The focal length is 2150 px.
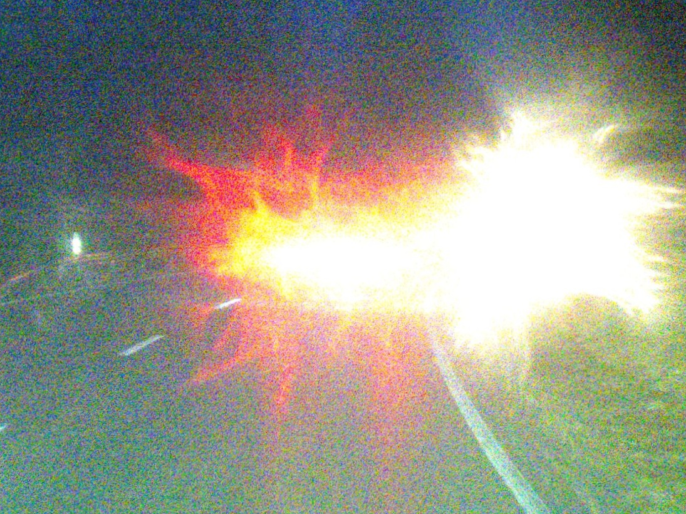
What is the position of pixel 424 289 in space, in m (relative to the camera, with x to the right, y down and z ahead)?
(1.07, 0.43, 28.27)

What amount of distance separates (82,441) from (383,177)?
14.5m

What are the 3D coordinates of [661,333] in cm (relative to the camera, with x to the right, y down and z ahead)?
(295, 70, 2000)

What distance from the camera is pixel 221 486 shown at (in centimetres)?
1155

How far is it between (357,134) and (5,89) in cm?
2734

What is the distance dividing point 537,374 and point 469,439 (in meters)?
3.64

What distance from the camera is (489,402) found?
57.6 ft

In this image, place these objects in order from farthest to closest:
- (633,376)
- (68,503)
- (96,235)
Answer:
1. (96,235)
2. (633,376)
3. (68,503)

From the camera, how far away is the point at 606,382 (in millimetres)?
17424

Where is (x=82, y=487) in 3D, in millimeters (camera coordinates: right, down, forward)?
(-1441, 1267, 11857)

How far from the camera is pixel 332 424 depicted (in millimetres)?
15622

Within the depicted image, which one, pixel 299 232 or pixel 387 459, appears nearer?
pixel 387 459

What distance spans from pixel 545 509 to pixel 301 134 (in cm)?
1751

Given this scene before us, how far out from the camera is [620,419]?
561 inches

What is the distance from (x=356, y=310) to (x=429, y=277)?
1.05 meters

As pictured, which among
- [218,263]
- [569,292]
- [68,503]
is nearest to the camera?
[68,503]

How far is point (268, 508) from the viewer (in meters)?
11.0

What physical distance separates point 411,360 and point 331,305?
1281mm

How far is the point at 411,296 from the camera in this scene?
2826cm

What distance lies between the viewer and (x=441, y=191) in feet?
92.3

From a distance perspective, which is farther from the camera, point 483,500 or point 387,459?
point 387,459

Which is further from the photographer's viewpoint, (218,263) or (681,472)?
(218,263)

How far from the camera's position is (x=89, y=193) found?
58931mm
